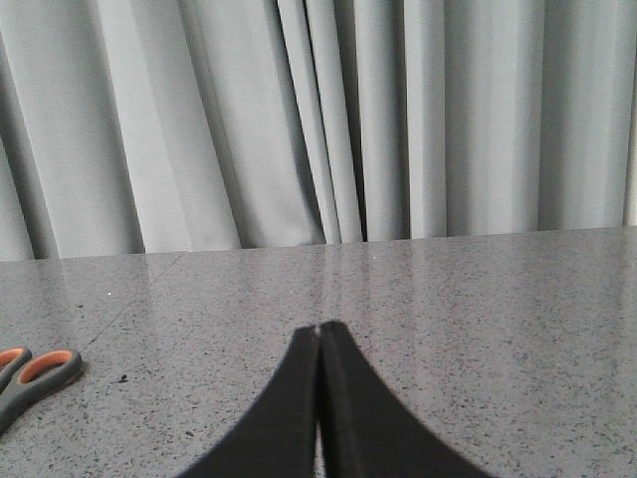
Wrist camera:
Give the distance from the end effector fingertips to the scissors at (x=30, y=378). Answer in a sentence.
The Euclidean distance from the gripper fingertips to the scissors at (x=30, y=378) is 33.0 centimeters.
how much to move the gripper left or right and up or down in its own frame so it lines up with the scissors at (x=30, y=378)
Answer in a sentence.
The alignment correction needed for the scissors at (x=30, y=378) in the gripper frame is 21.0 centimeters left and 15.7 centimeters down.
